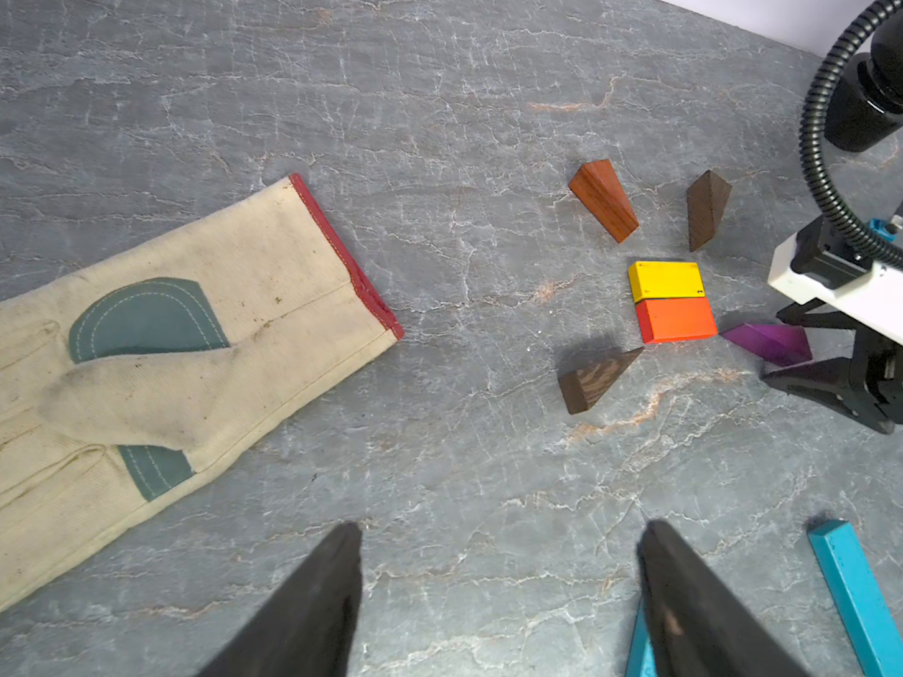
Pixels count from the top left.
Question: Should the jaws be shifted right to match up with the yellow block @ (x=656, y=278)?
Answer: yes

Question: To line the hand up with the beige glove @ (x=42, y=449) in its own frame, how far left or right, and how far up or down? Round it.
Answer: Move the gripper 22 centimetres left and 6 centimetres down.

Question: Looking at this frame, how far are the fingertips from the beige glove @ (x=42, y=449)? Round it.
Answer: Around 25 centimetres, I'd say.

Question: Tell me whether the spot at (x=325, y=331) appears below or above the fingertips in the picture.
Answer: The spot at (x=325, y=331) appears above the fingertips in the picture.

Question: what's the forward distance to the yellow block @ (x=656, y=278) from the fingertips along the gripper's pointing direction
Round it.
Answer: 25 centimetres along the approach axis.

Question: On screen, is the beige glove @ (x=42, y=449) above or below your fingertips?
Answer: In the frame, the beige glove @ (x=42, y=449) is above the fingertips.

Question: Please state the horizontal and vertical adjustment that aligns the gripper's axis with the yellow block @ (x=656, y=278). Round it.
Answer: Shift 13 centimetres right and 4 centimetres down.

